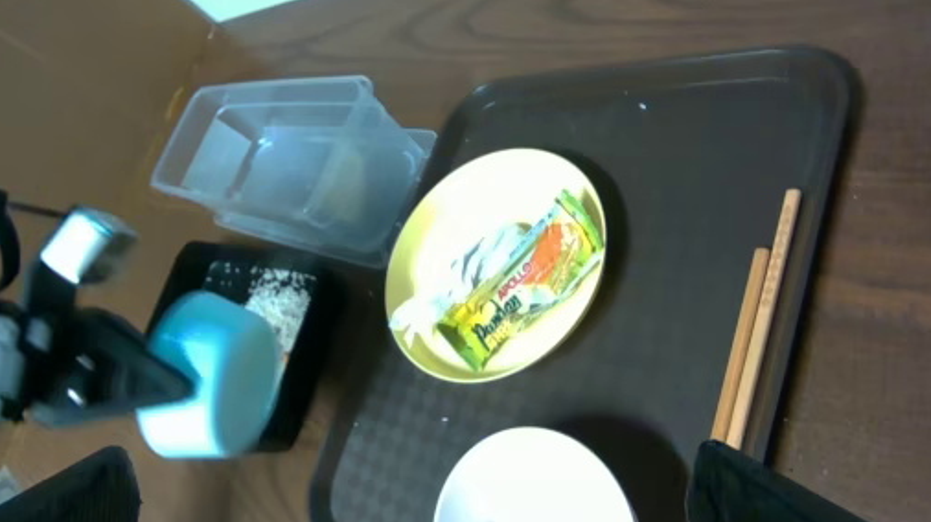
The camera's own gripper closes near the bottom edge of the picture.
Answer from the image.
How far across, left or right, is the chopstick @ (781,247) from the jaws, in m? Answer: 0.208 to the right
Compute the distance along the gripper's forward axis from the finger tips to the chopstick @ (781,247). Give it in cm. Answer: 23.5
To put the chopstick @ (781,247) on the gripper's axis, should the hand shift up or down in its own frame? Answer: down
